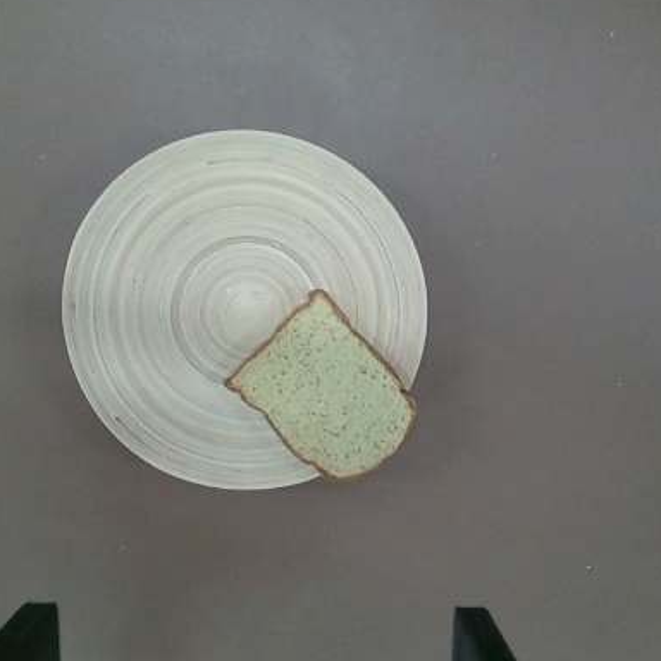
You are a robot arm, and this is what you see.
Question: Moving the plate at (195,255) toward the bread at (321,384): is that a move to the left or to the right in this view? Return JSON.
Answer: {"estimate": "right"}

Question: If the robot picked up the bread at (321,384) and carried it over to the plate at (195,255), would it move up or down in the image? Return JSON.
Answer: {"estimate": "up"}

